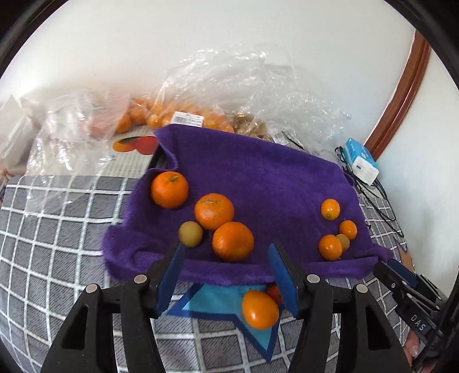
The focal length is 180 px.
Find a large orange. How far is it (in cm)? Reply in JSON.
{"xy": [233, 240], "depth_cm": 15.6}
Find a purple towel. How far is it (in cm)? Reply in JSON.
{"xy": [276, 187], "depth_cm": 26.0}
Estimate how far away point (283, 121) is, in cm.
31.8
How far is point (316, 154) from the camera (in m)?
0.352
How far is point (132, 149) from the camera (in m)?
0.247
